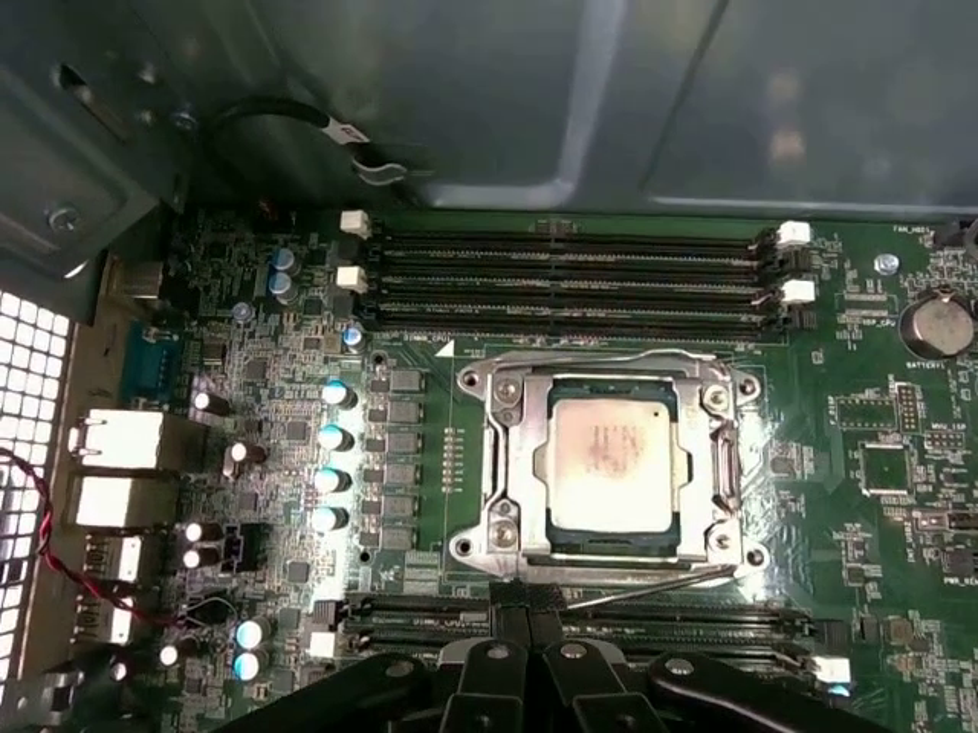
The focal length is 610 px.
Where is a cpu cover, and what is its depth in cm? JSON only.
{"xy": [520, 460], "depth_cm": 19.6}
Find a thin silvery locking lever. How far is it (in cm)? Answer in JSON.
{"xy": [613, 596], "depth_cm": 19.1}
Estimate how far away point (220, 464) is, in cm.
20.3
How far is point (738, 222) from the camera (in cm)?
21.6
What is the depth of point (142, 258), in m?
0.206
